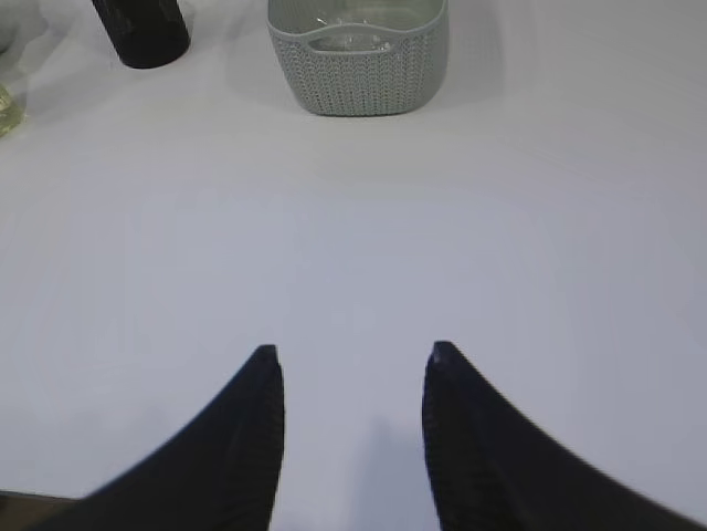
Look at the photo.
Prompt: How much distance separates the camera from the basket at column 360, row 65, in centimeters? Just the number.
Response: 45.1

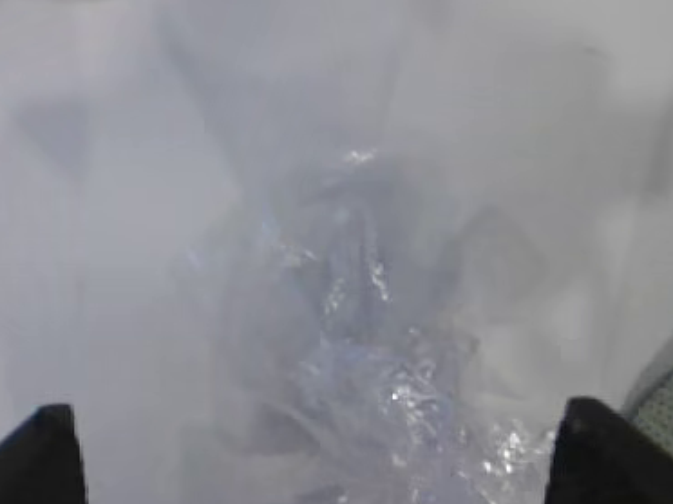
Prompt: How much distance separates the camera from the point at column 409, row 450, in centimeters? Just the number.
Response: 20.0

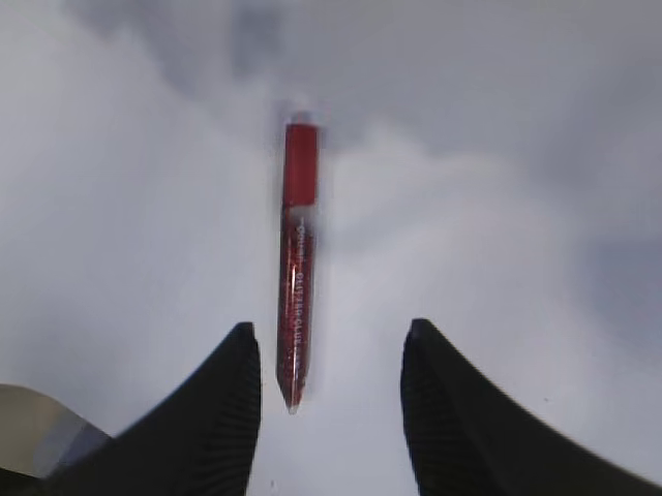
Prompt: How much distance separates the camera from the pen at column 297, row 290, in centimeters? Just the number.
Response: 21.8

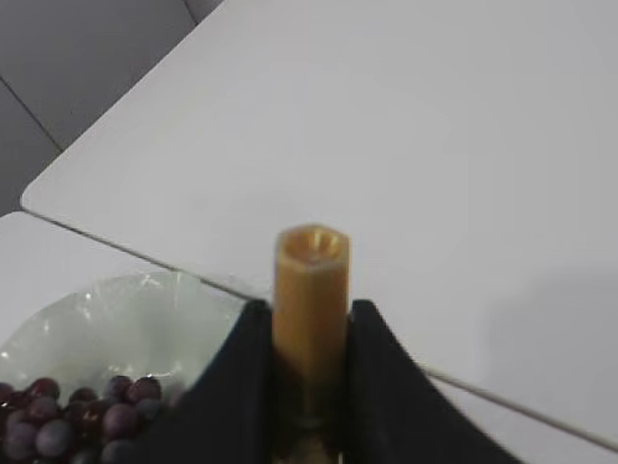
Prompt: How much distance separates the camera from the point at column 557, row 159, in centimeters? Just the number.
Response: 44.2

